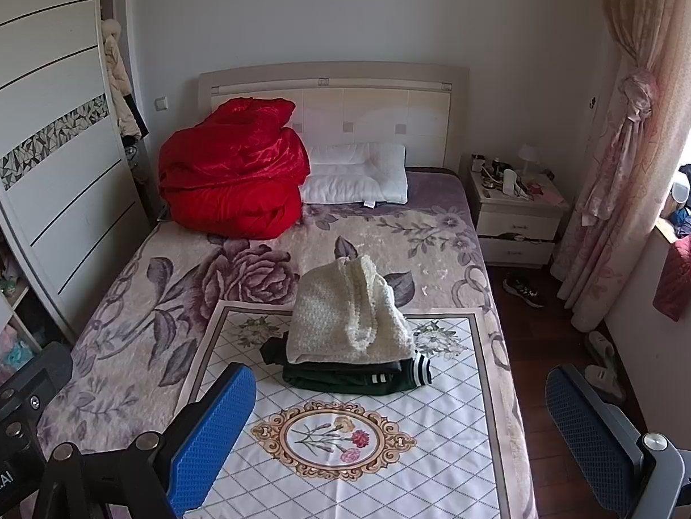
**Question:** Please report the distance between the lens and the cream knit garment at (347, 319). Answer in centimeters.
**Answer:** 93.5

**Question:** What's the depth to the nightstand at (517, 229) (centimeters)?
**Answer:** 191.8

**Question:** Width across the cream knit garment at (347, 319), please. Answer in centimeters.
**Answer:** 29.7

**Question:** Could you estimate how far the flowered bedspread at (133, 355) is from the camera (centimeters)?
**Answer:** 97.7

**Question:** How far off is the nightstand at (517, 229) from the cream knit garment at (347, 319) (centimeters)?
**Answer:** 133.4

